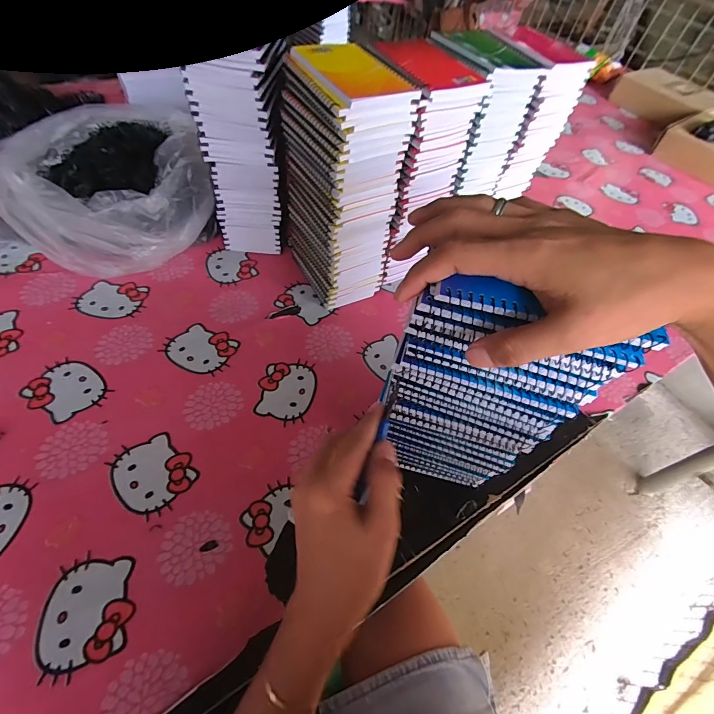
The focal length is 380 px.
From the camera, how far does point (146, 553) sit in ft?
1.207

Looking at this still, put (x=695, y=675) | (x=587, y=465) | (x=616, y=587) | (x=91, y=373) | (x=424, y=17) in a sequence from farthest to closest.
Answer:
(x=424, y=17) → (x=587, y=465) → (x=616, y=587) → (x=695, y=675) → (x=91, y=373)

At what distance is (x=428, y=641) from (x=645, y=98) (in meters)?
1.550

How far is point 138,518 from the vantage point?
1.256ft

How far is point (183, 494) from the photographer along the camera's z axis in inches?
15.92

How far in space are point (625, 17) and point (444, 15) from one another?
2.686 ft

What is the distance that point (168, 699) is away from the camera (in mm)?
312

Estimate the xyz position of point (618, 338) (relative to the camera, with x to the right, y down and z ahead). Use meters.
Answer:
(0.130, -0.009, 0.191)

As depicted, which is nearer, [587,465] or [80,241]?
[80,241]

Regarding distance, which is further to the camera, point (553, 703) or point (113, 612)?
point (553, 703)

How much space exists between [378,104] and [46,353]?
1.615ft

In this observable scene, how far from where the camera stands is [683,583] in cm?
128.6

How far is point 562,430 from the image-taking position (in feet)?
1.629

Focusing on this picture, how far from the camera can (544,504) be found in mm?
1363

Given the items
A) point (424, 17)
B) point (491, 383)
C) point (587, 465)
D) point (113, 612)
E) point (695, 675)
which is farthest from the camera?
point (424, 17)

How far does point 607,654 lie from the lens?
1.139 m

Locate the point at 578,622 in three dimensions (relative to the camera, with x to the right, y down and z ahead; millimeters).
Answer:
(683, 820, 1181)

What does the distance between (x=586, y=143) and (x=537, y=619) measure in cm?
140.9

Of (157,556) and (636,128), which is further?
(636,128)

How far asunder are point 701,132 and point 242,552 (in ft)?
4.457

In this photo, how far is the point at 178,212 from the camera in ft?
1.768

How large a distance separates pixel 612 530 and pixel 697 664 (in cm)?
39.1

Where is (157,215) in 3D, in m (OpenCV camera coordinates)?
(-0.271, -0.193, 0.522)
